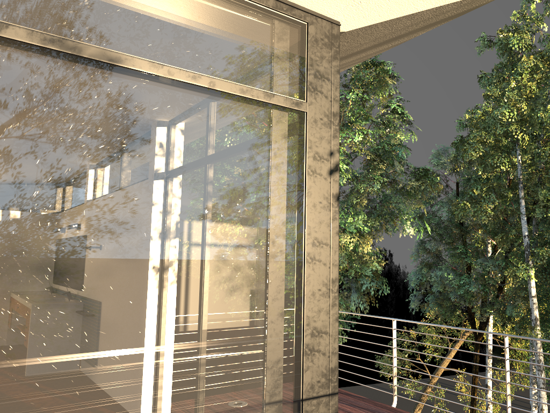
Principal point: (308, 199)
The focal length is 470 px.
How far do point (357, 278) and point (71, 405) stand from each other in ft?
25.3

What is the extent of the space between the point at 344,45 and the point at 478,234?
17191mm

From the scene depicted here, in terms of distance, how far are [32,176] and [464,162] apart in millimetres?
14896

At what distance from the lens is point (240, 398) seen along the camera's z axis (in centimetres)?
190

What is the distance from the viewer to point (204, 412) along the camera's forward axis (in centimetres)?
180

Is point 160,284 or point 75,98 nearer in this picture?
point 75,98

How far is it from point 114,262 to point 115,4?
944 millimetres

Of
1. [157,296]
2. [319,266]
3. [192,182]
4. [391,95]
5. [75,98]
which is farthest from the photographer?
[391,95]

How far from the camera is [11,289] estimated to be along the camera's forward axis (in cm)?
147

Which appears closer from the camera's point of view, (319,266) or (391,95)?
(319,266)

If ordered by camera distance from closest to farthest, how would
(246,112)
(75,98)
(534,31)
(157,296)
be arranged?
(75,98)
(157,296)
(246,112)
(534,31)

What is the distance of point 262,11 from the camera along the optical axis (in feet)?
7.04

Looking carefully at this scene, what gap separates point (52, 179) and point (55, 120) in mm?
200

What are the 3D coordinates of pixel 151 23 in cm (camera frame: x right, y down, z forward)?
(-60, -67, 182)

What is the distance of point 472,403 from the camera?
58.7 ft

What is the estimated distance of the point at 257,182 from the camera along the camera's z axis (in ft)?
6.70

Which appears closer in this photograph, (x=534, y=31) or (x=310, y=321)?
(x=310, y=321)

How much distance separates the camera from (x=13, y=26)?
154cm

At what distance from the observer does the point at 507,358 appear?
11.4 ft

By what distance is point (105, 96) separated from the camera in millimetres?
1695

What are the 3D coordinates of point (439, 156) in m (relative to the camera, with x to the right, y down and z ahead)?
(4.47, -1.47, 16.16)

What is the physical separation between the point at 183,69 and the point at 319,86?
2.26ft

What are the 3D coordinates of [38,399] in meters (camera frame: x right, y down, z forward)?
(-0.84, 0.62, 1.48)
